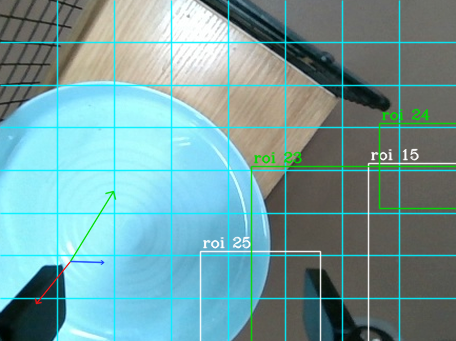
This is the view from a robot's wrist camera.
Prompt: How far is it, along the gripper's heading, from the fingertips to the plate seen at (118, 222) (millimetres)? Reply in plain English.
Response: 92 millimetres or so.

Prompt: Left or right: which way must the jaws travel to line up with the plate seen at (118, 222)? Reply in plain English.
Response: Should be left.

